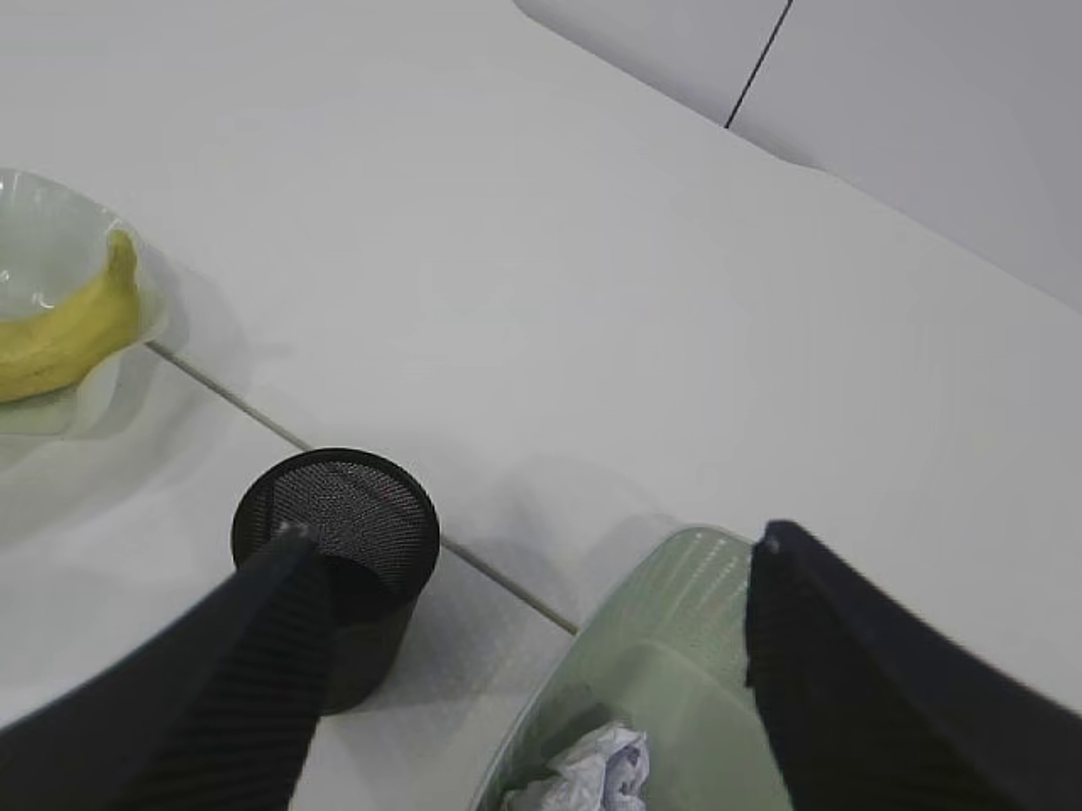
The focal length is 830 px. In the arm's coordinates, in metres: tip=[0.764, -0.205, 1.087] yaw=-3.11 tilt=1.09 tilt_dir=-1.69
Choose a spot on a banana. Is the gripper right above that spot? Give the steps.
Banana: pixel (68, 330)
Going straight down, the gripper lands: below the picture
Error right in the picture ≈ -0.167 m
Error up in the picture ≈ 0.234 m
Picture right, in the arm's axes = (cos(yaw), sin(yaw)) = (cos(-3.11), sin(-3.11)) = (-1.000, -0.032)
Picture up, in the arm's axes = (-sin(yaw), cos(yaw)) = (0.032, -1.000)
Move = error right · picture right + error up · picture up = -0.167 · (-1.000, -0.032) + 0.234 · (0.032, -1.000) = (0.174, -0.229) m
New position = tip + move = (0.764, -0.205) + (0.174, -0.229) = (0.938, -0.434) m
Length of the move = √(0.174² + (-0.229)²) = 0.288 m
Lined up (within 0.02 m)? 0.288 ≥ 0.02, so no
